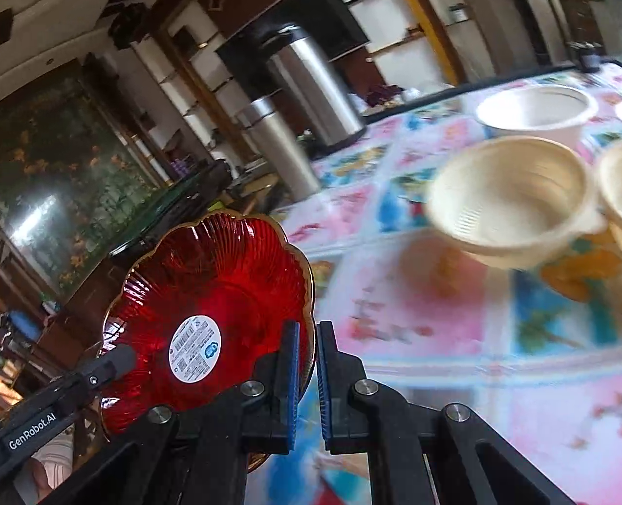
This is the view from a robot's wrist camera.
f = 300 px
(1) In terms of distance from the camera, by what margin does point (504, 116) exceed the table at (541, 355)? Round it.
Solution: 15 centimetres
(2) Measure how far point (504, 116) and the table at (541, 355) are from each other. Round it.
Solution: 29 centimetres
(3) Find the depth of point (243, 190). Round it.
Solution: 202 centimetres
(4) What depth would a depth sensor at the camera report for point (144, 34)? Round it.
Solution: 221 centimetres
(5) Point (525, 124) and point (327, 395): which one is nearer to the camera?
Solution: point (327, 395)
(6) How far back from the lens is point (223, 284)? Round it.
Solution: 19 centimetres
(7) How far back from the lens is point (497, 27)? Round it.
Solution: 136 centimetres
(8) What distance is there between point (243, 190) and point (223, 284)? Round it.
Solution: 193 centimetres
